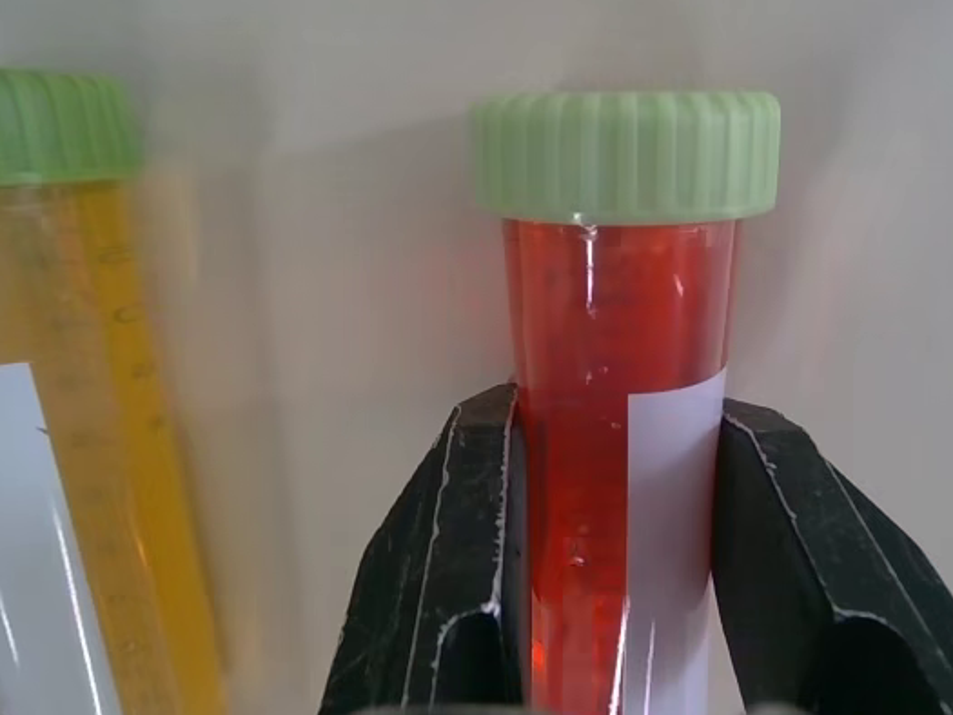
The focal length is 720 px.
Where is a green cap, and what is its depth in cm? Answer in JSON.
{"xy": [589, 156], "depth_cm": 7.4}
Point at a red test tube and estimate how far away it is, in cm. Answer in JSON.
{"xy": [621, 193], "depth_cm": 7.4}
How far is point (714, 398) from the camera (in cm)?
8.5
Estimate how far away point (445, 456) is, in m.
0.078
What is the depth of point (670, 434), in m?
0.081
